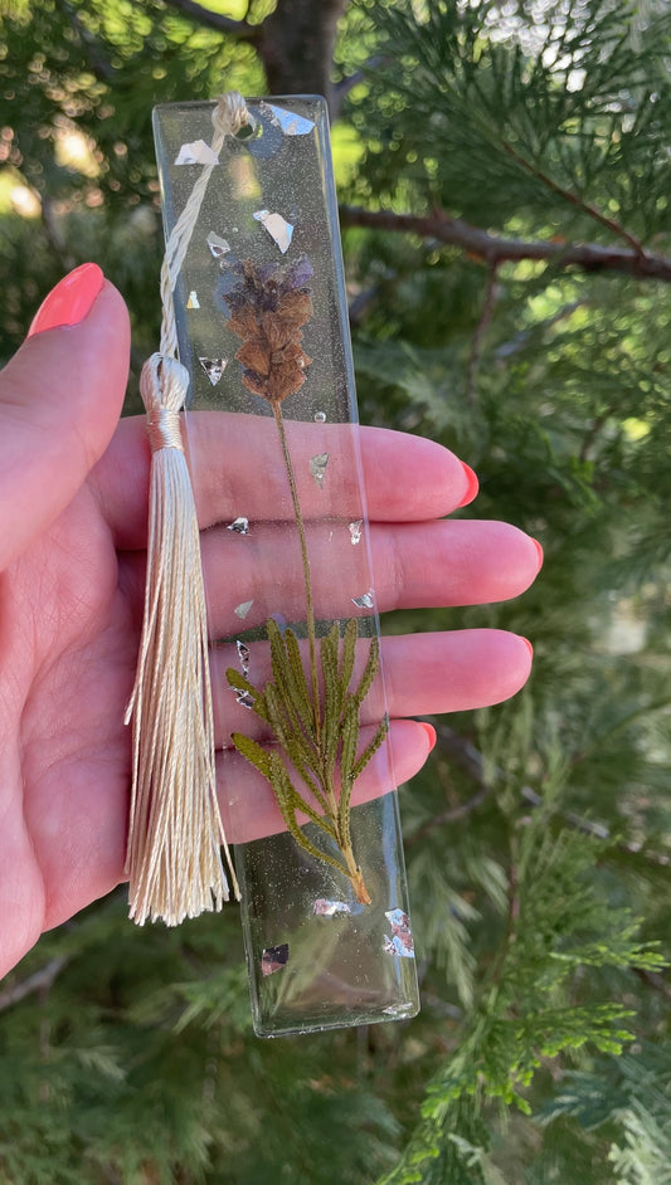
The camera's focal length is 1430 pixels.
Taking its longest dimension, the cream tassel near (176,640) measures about 12.0 centimetres.
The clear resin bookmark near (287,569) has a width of 2.3 centimetres.
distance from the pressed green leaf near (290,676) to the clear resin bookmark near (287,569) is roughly 1.7 centimetres
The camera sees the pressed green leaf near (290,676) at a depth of 21.4 centimetres.
